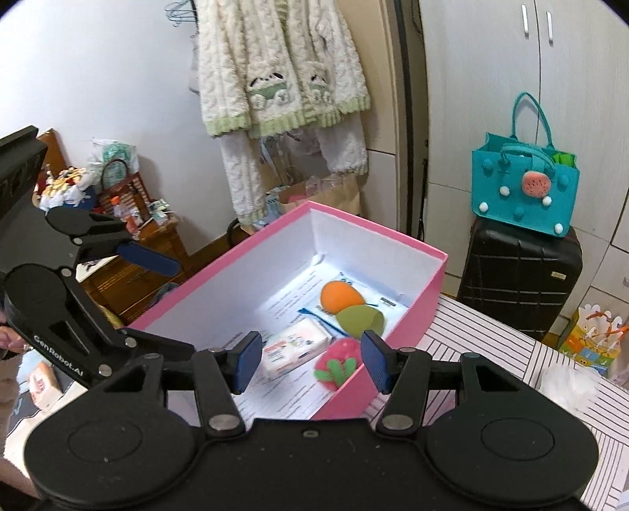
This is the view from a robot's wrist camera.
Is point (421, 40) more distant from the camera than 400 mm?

yes

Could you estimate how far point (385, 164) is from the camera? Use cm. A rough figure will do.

113 cm from the camera.

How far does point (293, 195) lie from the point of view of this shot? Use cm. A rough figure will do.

Maybe 121 cm.

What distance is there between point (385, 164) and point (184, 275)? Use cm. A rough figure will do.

My estimate is 95 cm.

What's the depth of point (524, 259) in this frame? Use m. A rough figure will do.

0.63 m, roughly.

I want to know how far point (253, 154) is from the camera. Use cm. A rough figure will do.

The depth is 89 cm.

